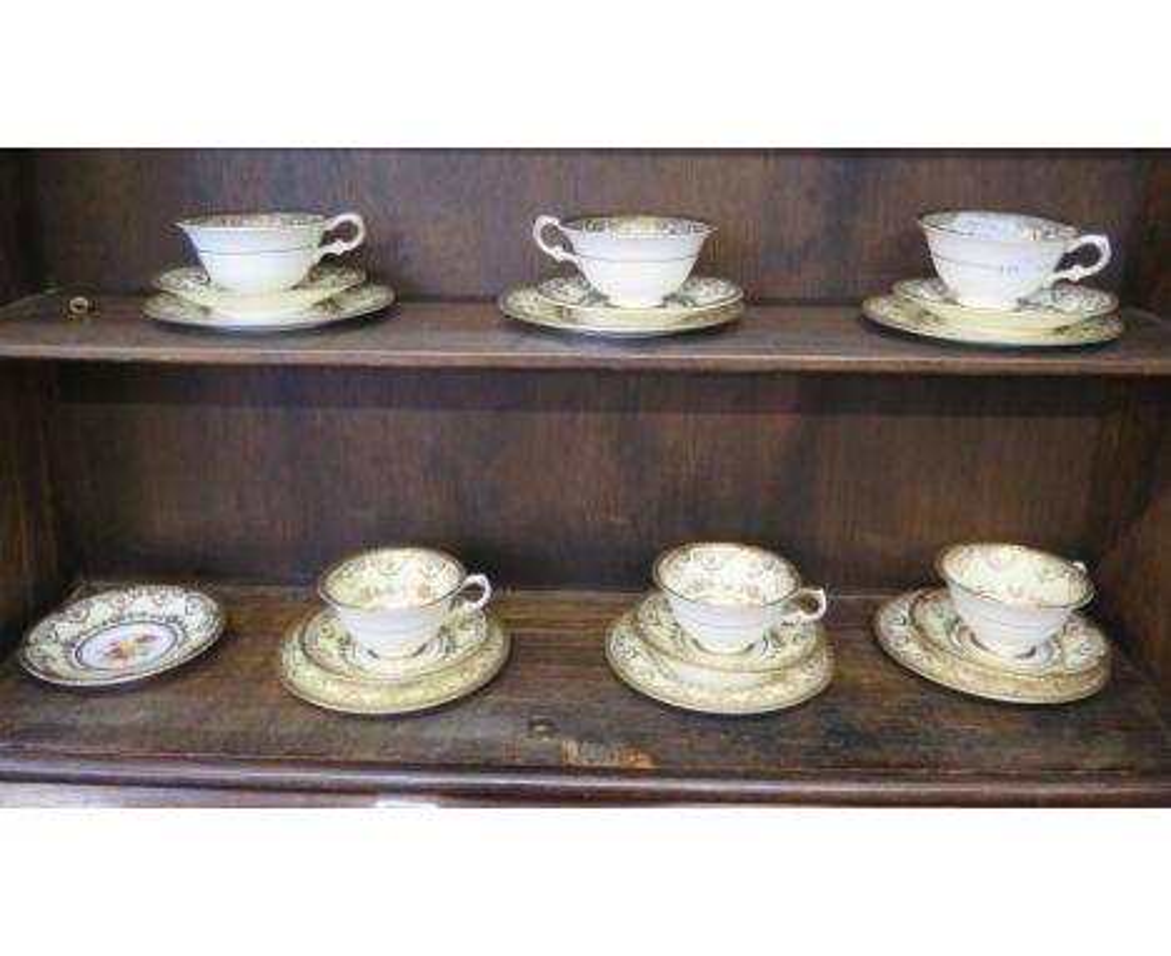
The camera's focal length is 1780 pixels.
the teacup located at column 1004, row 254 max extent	0.11 m
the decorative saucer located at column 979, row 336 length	0.17 m
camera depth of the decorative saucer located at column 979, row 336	1.15 m
